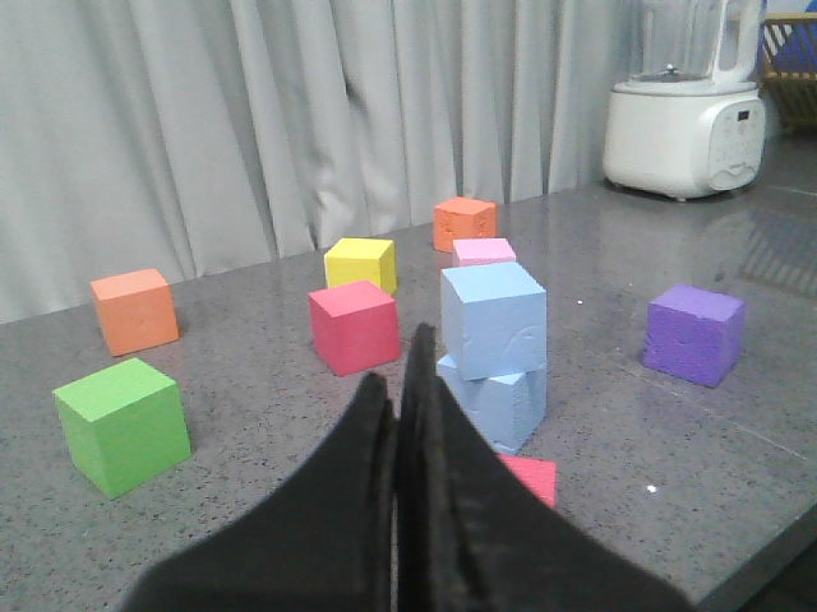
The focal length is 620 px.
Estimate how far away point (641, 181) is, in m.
1.026
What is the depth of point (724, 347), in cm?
50.7
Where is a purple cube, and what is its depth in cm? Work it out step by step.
Position in the image: (693, 324)
Edges: (647, 323), (740, 346)
Size in pixels = sqrt((740 - 647)**2 + (346 - 323)**2) = 96 px
Physical size ~ 8.2 cm
Distance from the camera = focal length * physical size / size in pixels = 620 * 8.2 / 96 = 53.0 cm
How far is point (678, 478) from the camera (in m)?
0.416
